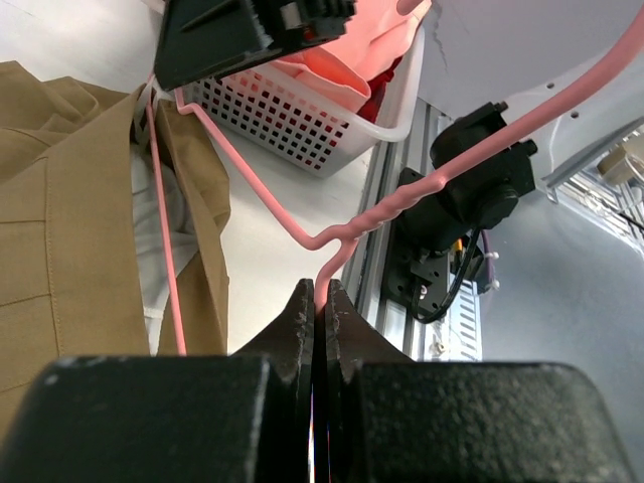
What is the distance between the camera and the spot at pixel <113, 453>?

31 millimetres

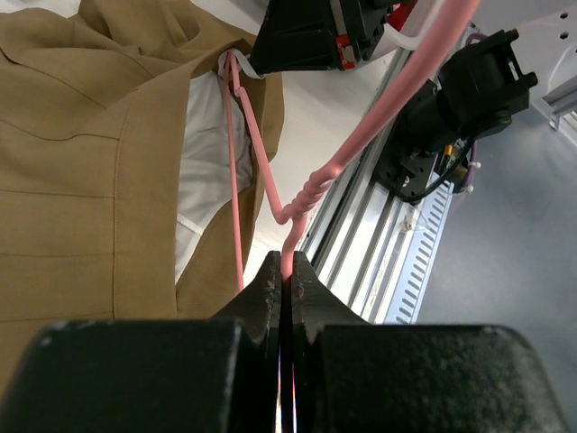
What is the distance between the camera and the spot at pixel <504, 212>?

513 millimetres

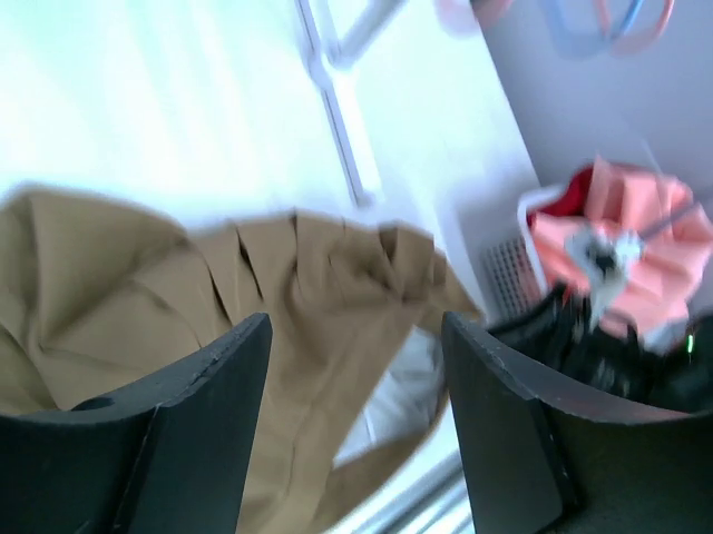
What is the distance between the camera and the spot at pixel <537, 481>?

72 millimetres

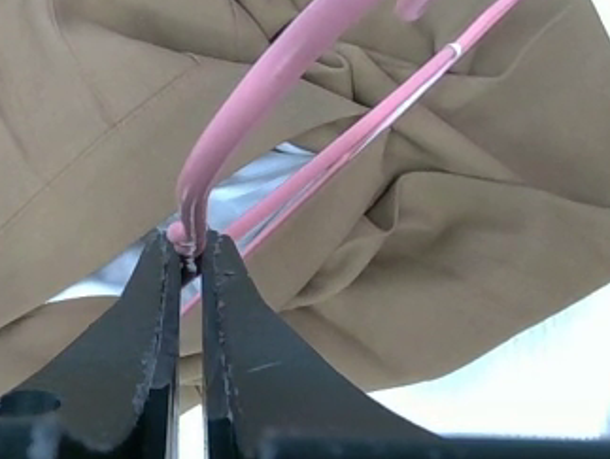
What is the distance between the camera and the spot at pixel <152, 136>?

322 millimetres

